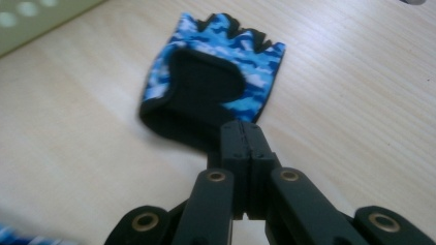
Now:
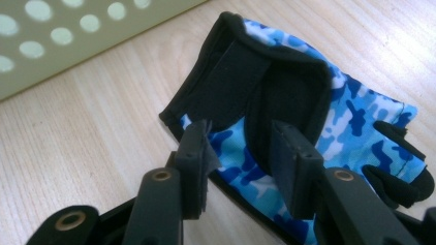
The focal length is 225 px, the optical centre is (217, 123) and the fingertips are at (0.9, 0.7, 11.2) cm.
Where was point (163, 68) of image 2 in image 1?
[112, 31]
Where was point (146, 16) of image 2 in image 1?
out of view
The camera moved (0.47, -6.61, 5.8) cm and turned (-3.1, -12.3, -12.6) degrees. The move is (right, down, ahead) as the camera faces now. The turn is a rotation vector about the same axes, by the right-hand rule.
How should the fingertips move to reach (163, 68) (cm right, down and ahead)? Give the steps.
In image 1: (112, 31)
Lens distortion: small
Corrected for the turn = (112, 31) rotated by (3.1, 12.3, 12.6) degrees = (186, 8)
Shift in y = 8 - 68 = -60 px
Pixels from centre = 8 - 123 = -115 px
Depth = (focal length * move down - pixels from centre * move ahead) / shift = (225 * (-6.61) - (-115) * 5.8) / (-60) = (-1487.25 - (-667)) / (-60) = -820.25 / (-60) = 13.7 cm
Right of the camera = (x - centre x) * depth / focal length = (163 - 217) * 13.7 / 225 = -3.3 cm
Down from the camera = (y - centre y) * depth / focal length = (68 - 123) * 13.7 / 225 = -3.3 cm
Offset = (right, down, depth) - fingertips = (-3.3, -3.3, 13.7) - (0.9, 0.7, 11.2) = (-4.2, -4.0, 2.5) cm
Is that point where the fingertips would close? no
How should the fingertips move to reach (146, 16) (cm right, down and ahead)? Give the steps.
In image 1: out of view, so can't triangulate
Depth: about 13.1 cm
Right of the camera = (x - centre x) * depth / focal length = (146 - 217) * 13.1 / 225 = -4.1 cm
Down from the camera = (y - centre y) * depth / focal length = (16 - 123) * 13.1 / 225 = -6.2 cm
Offset = (right, down, depth) - fingertips = (-4.1, -6.2, 13.1) - (0.9, 0.7, 11.2) = (-5.0, -6.9, 1.9) cm
Is that point where the fingertips would close? no
